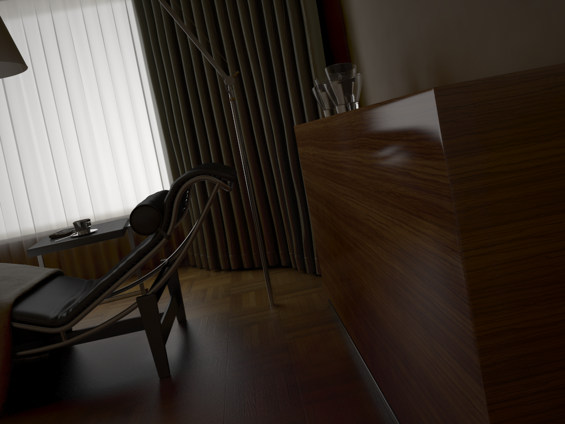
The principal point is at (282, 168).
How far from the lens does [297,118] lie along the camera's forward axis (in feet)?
9.20

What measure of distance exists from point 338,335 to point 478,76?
1204 millimetres

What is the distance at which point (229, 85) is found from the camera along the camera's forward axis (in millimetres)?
2463

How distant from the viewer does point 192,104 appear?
3.33m

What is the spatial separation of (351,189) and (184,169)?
2.45 m

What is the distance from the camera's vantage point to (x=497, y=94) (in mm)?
664

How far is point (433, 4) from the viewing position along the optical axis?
5.25 ft

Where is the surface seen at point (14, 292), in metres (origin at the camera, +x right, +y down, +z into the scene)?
(-1.13, 0.52, 2.04)

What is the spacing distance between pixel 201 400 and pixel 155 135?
2.35m

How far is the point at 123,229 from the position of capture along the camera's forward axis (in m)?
2.80

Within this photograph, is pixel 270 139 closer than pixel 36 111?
Yes

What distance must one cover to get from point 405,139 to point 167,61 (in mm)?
2911

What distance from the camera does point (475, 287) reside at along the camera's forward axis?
2.22 ft

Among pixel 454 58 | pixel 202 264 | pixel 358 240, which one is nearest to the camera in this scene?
pixel 358 240

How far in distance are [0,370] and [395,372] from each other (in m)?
1.54

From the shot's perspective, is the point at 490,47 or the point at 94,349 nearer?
the point at 490,47

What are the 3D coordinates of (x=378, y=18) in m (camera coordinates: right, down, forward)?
(0.43, -0.66, 2.16)

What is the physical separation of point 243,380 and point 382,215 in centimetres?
110

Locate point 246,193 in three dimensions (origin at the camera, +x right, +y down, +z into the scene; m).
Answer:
(-0.24, 0.17, 3.25)

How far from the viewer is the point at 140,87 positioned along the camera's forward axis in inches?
146

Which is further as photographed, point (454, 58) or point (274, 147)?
point (274, 147)

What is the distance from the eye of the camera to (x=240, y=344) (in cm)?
214

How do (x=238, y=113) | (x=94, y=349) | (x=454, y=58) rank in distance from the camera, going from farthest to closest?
(x=238, y=113), (x=94, y=349), (x=454, y=58)
